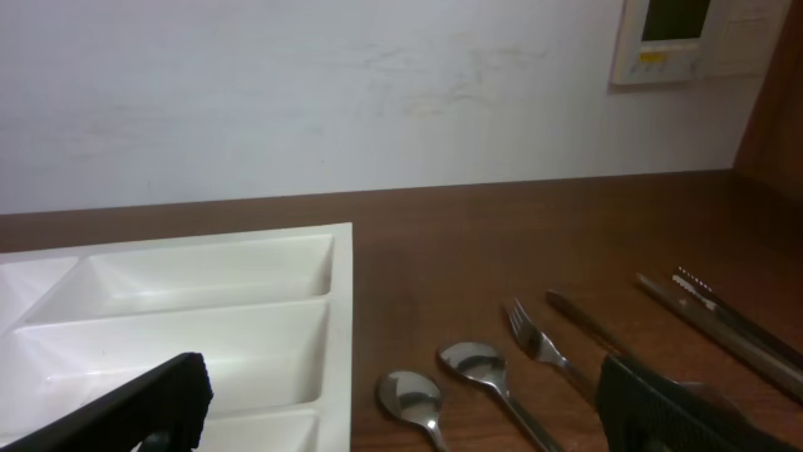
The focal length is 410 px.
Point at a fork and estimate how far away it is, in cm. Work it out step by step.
Position in the image: (533, 340)
Endpoints: (508, 312), (593, 407)
Apparent span = sqrt((593 - 508)^2 + (407 - 312)^2) = 127 px
True span ≈ 10.1 cm
Distance = focal length * true span / apparent span = 410 * 10.1 / 127 = 32.6 cm
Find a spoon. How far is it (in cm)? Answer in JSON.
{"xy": [408, 393], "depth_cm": 29.4}
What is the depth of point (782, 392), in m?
0.284
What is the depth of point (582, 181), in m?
0.620
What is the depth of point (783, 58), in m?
0.543
